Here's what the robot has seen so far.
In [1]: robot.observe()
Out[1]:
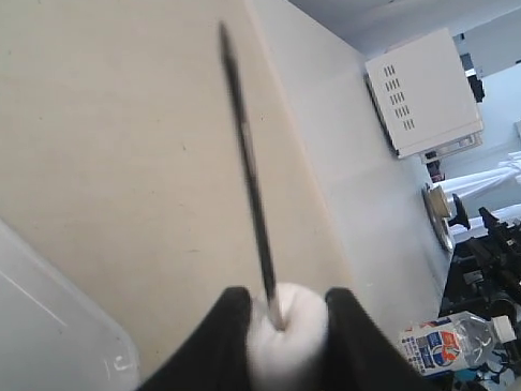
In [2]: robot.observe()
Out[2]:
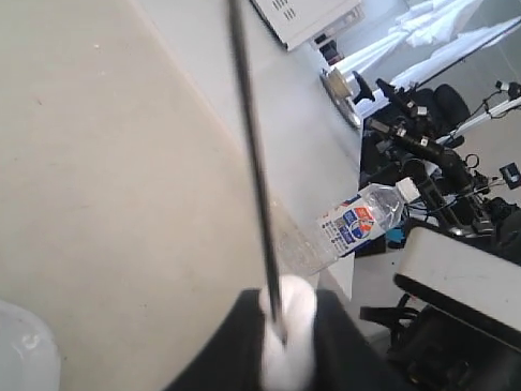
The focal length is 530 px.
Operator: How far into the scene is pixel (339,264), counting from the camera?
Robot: 90.5 centimeters.
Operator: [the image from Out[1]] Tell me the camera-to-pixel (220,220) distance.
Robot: 51.9 centimeters.
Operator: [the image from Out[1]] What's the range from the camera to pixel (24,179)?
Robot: 33.0 centimeters.
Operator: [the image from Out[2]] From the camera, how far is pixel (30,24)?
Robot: 52.6 centimeters.
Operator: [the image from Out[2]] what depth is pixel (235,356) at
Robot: 8.6 centimeters.
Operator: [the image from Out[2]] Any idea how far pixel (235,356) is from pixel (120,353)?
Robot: 32.8 centimeters.
